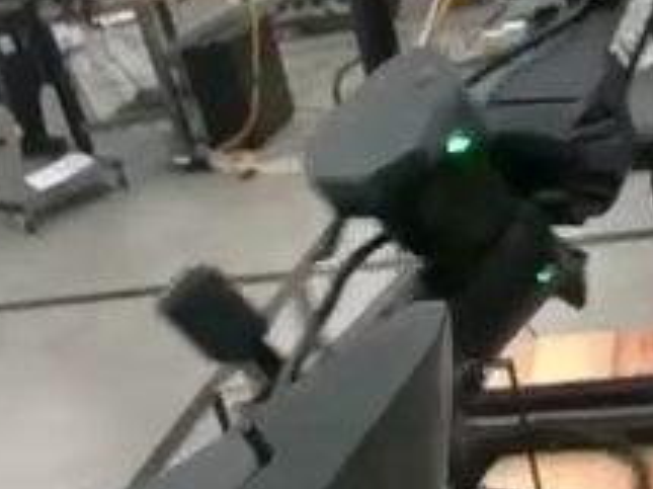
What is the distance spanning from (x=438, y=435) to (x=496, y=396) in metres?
0.80

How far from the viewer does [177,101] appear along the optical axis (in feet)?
15.79

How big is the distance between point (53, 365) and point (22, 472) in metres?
0.58

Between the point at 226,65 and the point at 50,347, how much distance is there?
6.044ft

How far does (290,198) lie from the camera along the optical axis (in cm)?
406.6

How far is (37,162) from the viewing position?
4.99 m

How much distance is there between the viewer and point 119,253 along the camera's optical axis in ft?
13.23

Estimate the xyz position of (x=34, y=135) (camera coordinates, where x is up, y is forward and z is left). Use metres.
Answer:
(0.522, 4.954, 1.313)

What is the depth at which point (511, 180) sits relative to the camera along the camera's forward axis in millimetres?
434

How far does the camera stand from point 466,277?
414 mm

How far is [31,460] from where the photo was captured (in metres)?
2.81

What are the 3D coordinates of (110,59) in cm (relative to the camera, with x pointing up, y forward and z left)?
(95.0, 528.5, 105.4)

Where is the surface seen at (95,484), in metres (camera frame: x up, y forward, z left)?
(-0.577, 2.610, 0.535)

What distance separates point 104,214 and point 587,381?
3856 millimetres

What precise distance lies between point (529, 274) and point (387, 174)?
0.09 meters

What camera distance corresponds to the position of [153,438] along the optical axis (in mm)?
2720

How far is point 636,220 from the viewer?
3082 millimetres
